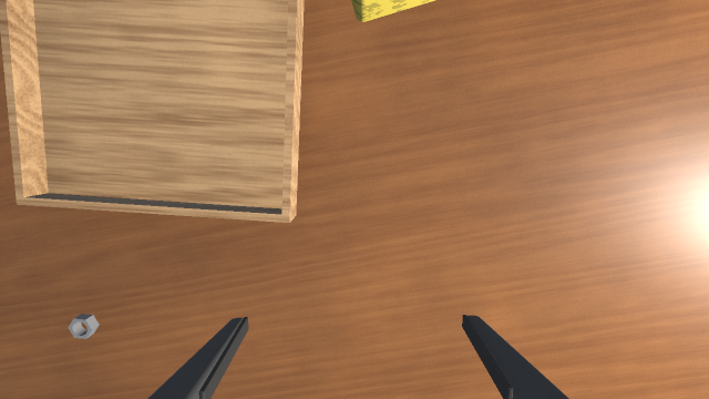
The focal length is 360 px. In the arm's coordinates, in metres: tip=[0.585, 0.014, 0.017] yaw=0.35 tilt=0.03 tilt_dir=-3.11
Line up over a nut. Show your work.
Nut: pixel (80, 329)
Where the gripper would land: (356, 284)
Offset right in the picture ≈ -0.131 m
Offset up in the picture ≈ -0.023 m
Picture right, in the arm's axes = (cos(yaw), sin(yaw)) = (cos(0.35), sin(0.35)) = (0.939, 0.343)
Picture up, in the arm's axes = (-sin(yaw), cos(yaw)) = (-0.343, 0.939)
Move = offset right × picture right + offset up × picture up = -0.131 × (0.939, 0.343) + (-0.023) × (-0.343, 0.939) = (-0.115, -0.067) m
Target = tip + move = (0.585, 0.014) + (-0.115, -0.067) = (0.470, -0.053) m
Length of the move = √((-0.115)² + (-0.067)²) = 0.133 m
Already lined up (within 0.02 m)? 0.133 ≥ 0.02, so no
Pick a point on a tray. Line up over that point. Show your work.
Tray: pixel (155, 105)
Where the gripper would land: (356, 284)
Offset right in the picture ≈ -0.084 m
Offset up in the picture ≈ 0.080 m
Picture right, in the arm's axes = (cos(yaw), sin(yaw)) = (cos(0.35), sin(0.35)) = (0.939, 0.343)
Picture up, in the arm's axes = (-sin(yaw), cos(yaw)) = (-0.343, 0.939)
Move = offset right × picture right + offset up × picture up = -0.084 × (0.939, 0.343) + 0.080 × (-0.343, 0.939) = (-0.106, 0.046) m
Target = tip + move = (0.585, 0.014) + (-0.106, 0.046) = (0.479, 0.060) m
Length of the move = √((-0.106)² + 0.046²) = 0.116 m
Already lined up (within 0.02 m)? 0.116 ≥ 0.02, so no
